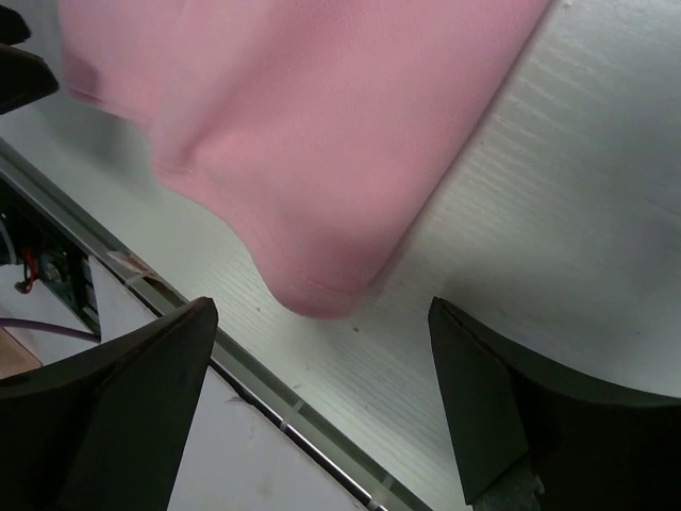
Prompt: What's the 3D distance the spot at pixel (71,213) to the spot at pixel (407,252)? Reply in plain English.
Response: They're about 281 mm apart.

Prompt: Guess how far the spot at pixel (403,179) is from the lens. Reply in plain English.
Response: 131 mm or so.

Prompt: So how far away from us is the spot at pixel (105,170) in this picture? Reply in plain English.
Response: Roughly 249 mm from the viewpoint.

Prompt: is the spot at pixel (47,92) nearer to camera compared to the spot at pixel (442,316)
Answer yes or no.
Response: no

Prompt: How far away from the viewer does the spot at pixel (407,252) sit? Reply in plain English.
Response: Depth: 147 mm.

Prompt: What's the as-the-crow-flies distance from the spot at pixel (236,409) to the spot at pixel (403,179)? Reply in plain English.
Response: ~196 mm

Prompt: Who's farther from the camera here, the spot at pixel (71,213) or the spot at pixel (236,409)? Reply in plain English.
Response: The spot at pixel (71,213) is further away.

